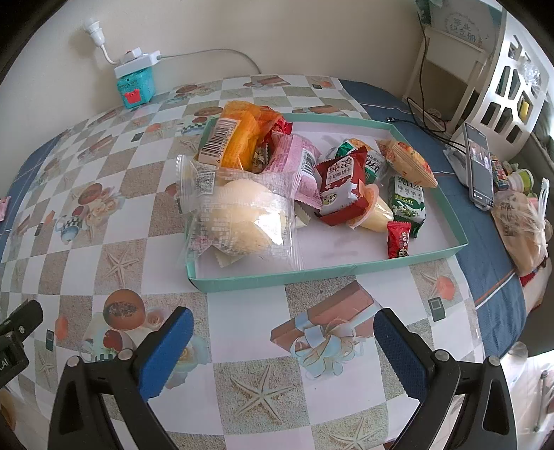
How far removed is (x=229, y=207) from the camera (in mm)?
142

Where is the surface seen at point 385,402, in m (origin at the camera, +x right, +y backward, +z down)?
(0.091, -0.118, 0.146)

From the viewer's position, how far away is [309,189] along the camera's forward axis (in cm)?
19.7

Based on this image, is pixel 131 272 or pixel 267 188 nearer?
pixel 267 188

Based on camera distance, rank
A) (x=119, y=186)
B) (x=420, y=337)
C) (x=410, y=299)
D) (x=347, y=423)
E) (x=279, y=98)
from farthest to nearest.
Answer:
(x=279, y=98), (x=119, y=186), (x=410, y=299), (x=347, y=423), (x=420, y=337)

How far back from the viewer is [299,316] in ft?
0.540

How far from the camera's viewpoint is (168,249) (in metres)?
0.194

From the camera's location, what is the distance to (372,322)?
16.2cm

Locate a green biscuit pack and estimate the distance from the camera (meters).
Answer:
[406,204], 0.204 meters

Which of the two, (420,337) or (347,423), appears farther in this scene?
(347,423)

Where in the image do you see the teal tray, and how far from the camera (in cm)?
[313, 273], 16.5 cm

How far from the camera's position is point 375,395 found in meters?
0.123

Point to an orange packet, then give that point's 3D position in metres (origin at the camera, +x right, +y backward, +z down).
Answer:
(239, 137), at (-0.034, -0.187, -0.081)

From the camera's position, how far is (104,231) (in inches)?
7.90

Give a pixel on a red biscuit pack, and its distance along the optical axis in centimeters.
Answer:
(343, 184), 19.1 centimeters

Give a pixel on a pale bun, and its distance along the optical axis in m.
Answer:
(239, 215), 0.143 m

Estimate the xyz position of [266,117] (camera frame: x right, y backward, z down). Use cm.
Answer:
(-1.3, -22.6, -12.3)

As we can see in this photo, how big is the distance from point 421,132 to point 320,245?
1.336 ft

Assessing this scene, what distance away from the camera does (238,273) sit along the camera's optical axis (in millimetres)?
181

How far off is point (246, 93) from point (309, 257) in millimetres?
384

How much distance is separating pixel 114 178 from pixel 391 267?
1.226 feet

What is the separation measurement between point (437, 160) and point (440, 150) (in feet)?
0.209

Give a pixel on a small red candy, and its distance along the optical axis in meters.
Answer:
(398, 239), 0.188 meters
